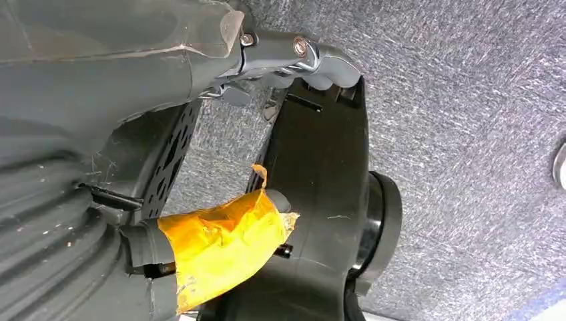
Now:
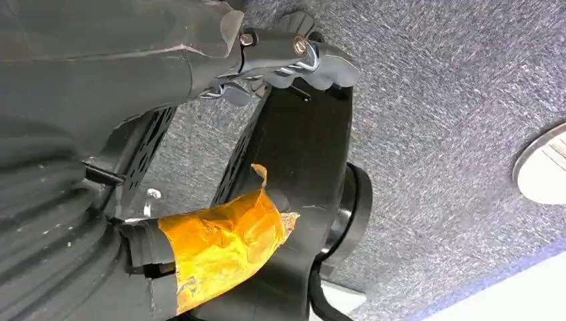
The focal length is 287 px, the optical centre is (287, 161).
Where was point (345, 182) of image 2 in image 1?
[370, 189]
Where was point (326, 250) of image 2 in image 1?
[358, 266]
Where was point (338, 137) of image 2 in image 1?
[355, 143]
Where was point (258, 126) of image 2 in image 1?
[272, 140]
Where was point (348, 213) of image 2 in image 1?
[377, 223]
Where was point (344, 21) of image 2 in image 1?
[348, 41]
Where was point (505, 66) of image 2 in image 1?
[522, 62]
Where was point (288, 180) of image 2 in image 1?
[308, 192]
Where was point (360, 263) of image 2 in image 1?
[400, 289]
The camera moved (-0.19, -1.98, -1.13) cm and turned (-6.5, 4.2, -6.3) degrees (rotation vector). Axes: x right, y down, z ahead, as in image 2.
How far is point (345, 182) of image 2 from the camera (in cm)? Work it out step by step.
Same point in image 1: (370, 189)
Lens distortion: small
Corrected for the turn = (370, 189) rotated by (6.5, -4.2, 6.3) degrees = (346, 164)
Parallax in y = 164 − 182 = -18 px
Pixels from centre = 164 − 161 = 3 px
Depth = (focal length × move down − pixels from centre × move ahead) / parallax = (287 × (-1.98) − 3 × (-1.13)) / (-18) = (-568.26 − (-3.39)) / (-18) = -564.87 / (-18) = 31.4 cm
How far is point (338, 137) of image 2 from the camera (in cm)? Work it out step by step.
Same point in image 1: (355, 143)
Lens distortion: small
Corrected for the turn = (355, 143) rotated by (6.5, -4.2, 6.3) degrees = (337, 117)
Parallax in y = 117 − 137 = -20 px
Pixels from centre = 117 − 161 = -44 px
Depth = (focal length × move down − pixels from centre × move ahead) / parallax = (287 × (-1.98) − (-44) × (-1.13)) / (-20) = (-568.26 − 49.72) / (-20) = -617.98 / (-20) = 30.9 cm
